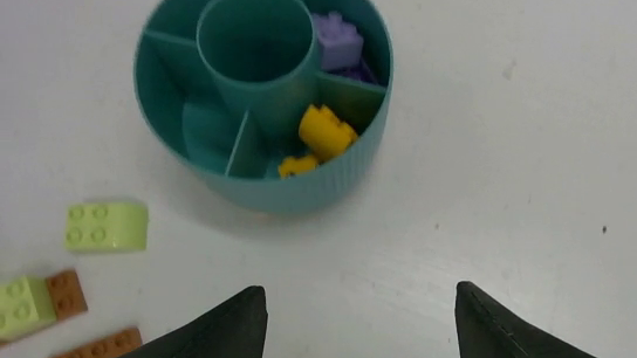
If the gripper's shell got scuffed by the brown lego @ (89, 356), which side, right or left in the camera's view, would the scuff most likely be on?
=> left
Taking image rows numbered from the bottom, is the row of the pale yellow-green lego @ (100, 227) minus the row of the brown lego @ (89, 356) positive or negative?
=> positive
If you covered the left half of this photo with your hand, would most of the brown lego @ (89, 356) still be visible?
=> no
